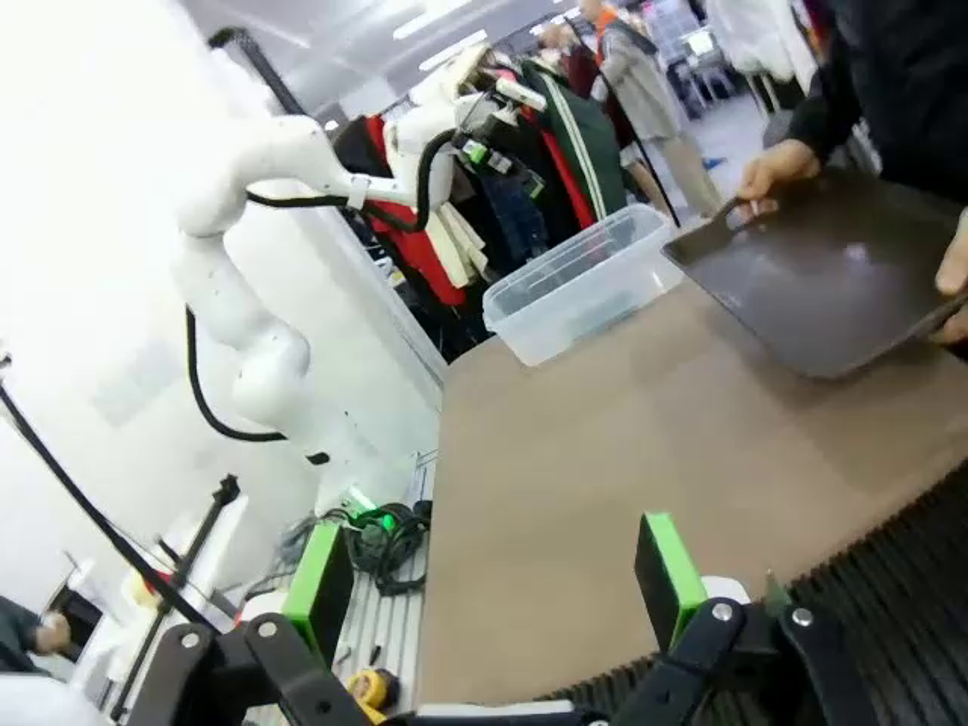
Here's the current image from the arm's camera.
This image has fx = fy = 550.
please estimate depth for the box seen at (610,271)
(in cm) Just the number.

77.2

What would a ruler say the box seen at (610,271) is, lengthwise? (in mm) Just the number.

298

